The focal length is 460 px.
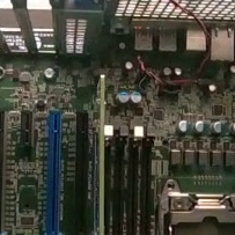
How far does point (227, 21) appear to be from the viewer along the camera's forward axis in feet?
1.07

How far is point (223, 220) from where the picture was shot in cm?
34.2

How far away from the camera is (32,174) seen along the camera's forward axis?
1.106 ft

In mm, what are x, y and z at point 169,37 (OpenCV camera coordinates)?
(38, -58, 341)

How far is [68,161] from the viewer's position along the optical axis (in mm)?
341

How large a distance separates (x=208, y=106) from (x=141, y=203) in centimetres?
9.0

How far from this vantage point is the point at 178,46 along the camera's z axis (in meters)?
0.34

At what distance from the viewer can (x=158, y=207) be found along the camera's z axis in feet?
1.12

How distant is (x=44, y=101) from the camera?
1.124 ft

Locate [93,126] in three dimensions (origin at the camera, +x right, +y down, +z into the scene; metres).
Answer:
(-0.019, 0.007, 0.346)

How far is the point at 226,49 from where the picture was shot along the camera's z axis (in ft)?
1.09

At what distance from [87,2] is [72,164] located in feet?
0.46

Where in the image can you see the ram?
(102, 204)

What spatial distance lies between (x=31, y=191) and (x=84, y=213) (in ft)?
0.14
